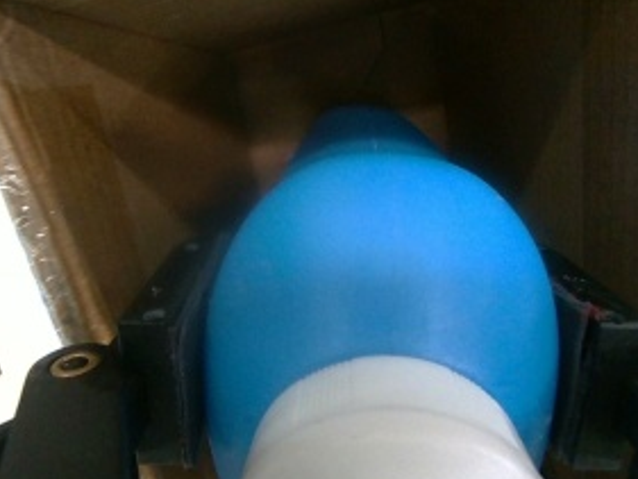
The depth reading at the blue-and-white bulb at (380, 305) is 6.8 centimetres.
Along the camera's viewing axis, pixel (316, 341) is 6.8 centimetres out.
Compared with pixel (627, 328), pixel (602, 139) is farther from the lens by 2.1 centimetres.
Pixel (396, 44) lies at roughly 21.4 centimetres from the camera.
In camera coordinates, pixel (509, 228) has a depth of 7.7 centimetres.
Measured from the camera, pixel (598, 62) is 8.7 centimetres away.
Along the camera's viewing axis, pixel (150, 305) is 7.3 centimetres out.
